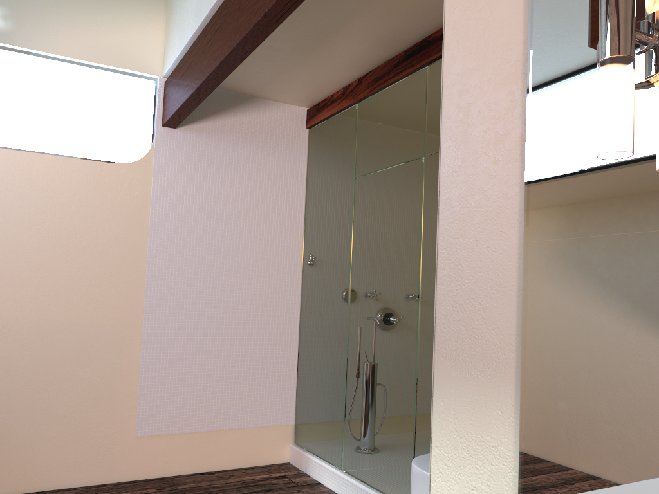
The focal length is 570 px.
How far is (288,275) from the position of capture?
3.99 metres

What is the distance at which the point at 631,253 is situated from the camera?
29.5 inches

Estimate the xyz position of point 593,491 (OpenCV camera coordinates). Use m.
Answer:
(0.36, 0.31, 0.78)

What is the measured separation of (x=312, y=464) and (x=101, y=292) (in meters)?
1.71

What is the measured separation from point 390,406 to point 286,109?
2234mm

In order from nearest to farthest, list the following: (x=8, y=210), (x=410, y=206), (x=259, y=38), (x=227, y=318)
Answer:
(x=259, y=38) → (x=410, y=206) → (x=8, y=210) → (x=227, y=318)

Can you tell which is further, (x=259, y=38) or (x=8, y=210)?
(x=8, y=210)

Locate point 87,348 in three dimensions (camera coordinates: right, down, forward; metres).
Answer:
(-1.43, 0.46, 3.37)

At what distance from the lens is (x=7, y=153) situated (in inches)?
126

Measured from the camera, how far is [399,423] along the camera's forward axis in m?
2.94

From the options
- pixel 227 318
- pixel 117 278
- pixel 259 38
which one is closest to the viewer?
pixel 259 38

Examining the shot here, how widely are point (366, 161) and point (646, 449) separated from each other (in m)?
2.81

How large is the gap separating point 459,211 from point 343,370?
2.49 meters

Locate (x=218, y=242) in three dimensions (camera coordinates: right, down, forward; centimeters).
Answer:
(-73, -18, 376)

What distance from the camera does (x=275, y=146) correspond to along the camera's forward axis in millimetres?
3999

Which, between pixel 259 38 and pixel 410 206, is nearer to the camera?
pixel 259 38

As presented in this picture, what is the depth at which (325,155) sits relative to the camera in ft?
12.7

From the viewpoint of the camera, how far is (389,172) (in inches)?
124

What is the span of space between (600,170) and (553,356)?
0.28 meters

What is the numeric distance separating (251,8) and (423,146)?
110 centimetres

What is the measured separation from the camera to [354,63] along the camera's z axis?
132 inches

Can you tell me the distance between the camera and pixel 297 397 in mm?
3992

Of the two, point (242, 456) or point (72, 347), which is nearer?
point (72, 347)
